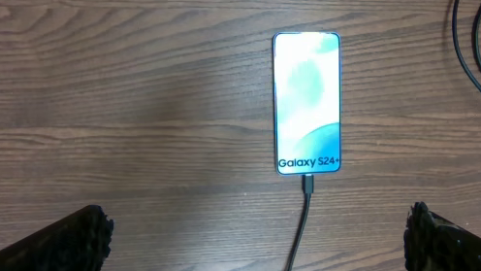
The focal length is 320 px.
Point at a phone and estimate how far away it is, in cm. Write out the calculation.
Pixel: (306, 51)
Edges: (307, 32), (307, 173)
Span in pixels = 173 - 32 = 141 px
Physical span: about 15.6 cm
Distance from the camera = focal length * physical span / span in pixels = 320 * 15.6 / 141 = 35.4 cm
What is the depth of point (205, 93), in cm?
34.5
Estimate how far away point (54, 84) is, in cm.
32.4
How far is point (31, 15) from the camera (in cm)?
31.7
